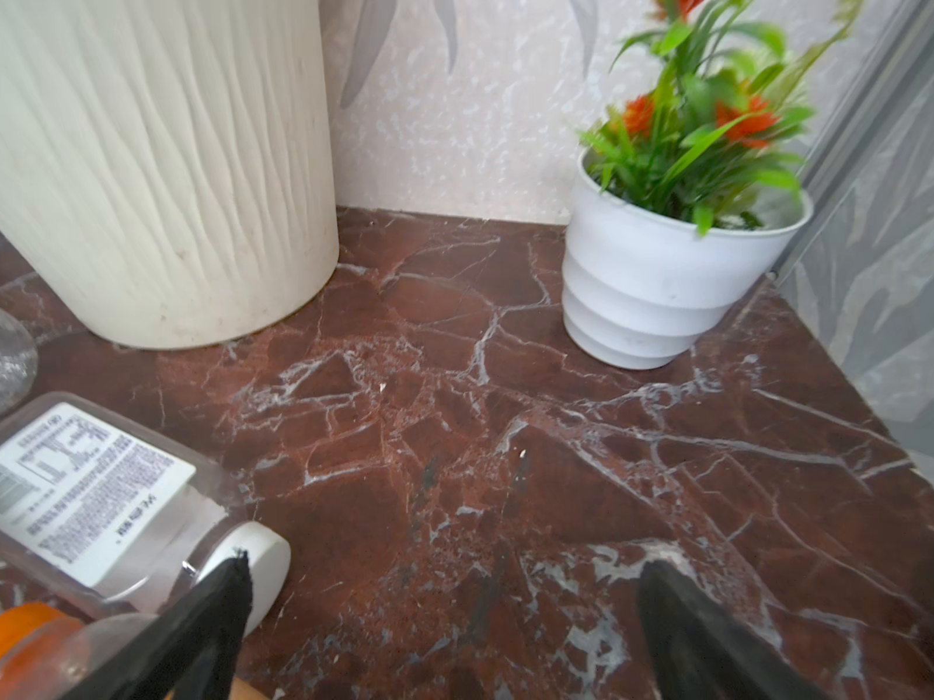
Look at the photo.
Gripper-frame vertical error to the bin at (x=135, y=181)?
6.9 cm up
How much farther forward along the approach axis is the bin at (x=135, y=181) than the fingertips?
16.5 cm
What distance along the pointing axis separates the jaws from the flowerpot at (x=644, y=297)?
16.1 cm
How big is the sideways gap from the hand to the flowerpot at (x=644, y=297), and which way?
12.6 cm right
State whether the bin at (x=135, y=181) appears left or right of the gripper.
left
